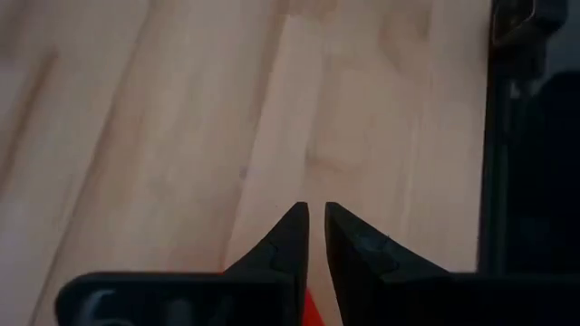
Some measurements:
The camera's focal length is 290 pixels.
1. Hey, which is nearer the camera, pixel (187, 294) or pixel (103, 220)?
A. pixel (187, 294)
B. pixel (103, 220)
A.
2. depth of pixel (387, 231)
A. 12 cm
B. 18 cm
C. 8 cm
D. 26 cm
D.
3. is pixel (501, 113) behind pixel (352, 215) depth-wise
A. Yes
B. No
A.
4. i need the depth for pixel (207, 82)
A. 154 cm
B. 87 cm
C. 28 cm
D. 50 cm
C.
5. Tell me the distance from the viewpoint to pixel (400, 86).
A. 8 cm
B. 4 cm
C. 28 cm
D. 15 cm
C.
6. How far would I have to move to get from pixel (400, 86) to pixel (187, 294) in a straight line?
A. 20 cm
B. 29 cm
B.
